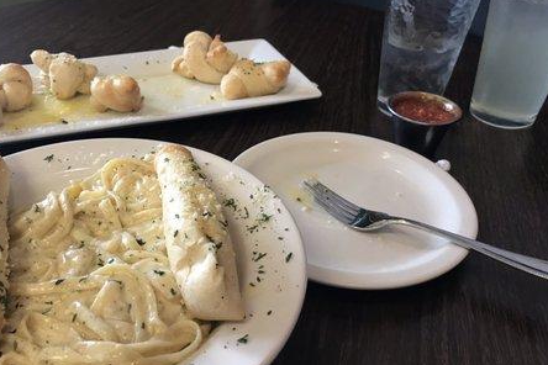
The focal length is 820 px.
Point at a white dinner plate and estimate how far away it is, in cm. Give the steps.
Location: (373, 191)
Opposite edges: (244, 152), (467, 253)
Apparent size = √((467 - 244)² + (253 - 152)²) = 245 px
Real size ≈ 18.6 cm
Distance = focal length × real size / apparent size = 820 × 18.6 / 245 = 62.3 cm
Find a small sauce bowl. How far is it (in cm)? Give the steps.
Location: (421, 120)
Opposite edges: (393, 118), (458, 120)
Apparent size = √((458 - 393)² + (120 - 118)²) = 65 px
Real size ≈ 5.4 cm
Distance = focal length × real size / apparent size = 820 × 5.4 / 65 = 68.1 cm
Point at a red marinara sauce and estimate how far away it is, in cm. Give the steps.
Location: (425, 107)
Opposite edges: (393, 101), (459, 115)
Apparent size = √((459 - 393)² + (115 - 101)²) = 67 px
Real size ≈ 5.7 cm
Distance = focal length × real size / apparent size = 820 × 5.7 / 67 = 69.8 cm
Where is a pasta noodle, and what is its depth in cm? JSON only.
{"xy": [91, 291], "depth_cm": 51.2}
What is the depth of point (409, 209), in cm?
62.0
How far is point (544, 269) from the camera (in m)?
0.53
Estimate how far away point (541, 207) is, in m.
0.63
